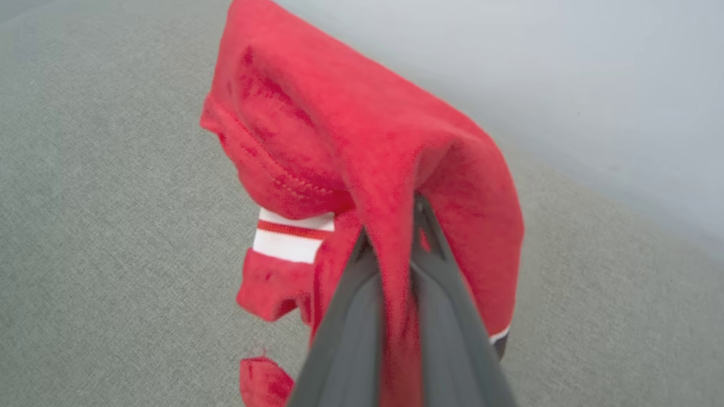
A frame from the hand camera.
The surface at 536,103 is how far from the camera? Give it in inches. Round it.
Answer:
21 in.
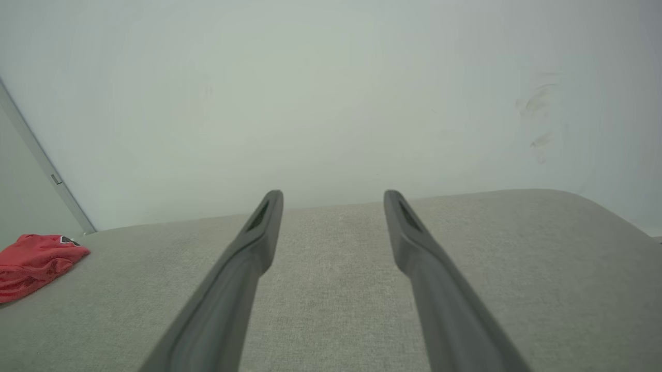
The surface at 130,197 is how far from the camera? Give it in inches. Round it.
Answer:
31 in.
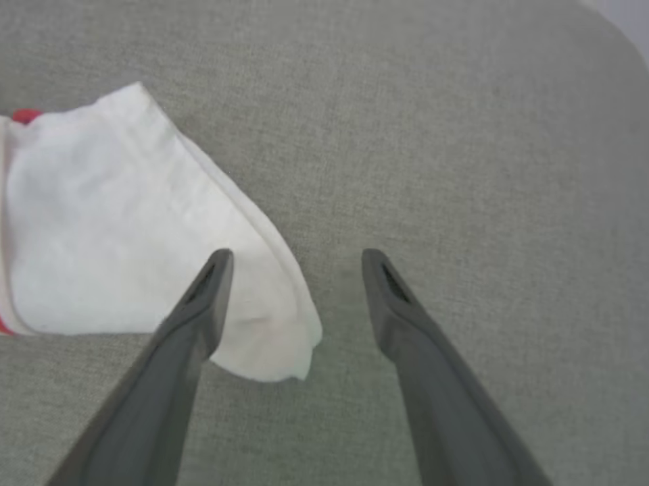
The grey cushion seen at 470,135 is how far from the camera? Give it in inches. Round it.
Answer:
7 in.
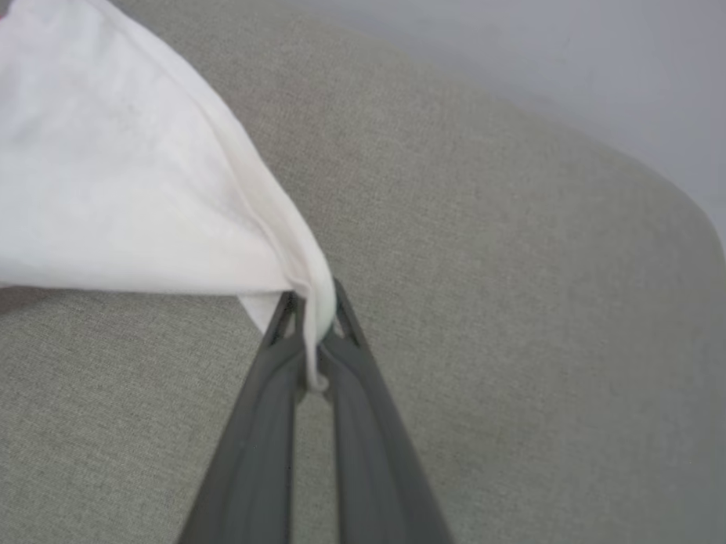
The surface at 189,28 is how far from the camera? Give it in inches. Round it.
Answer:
10 in.
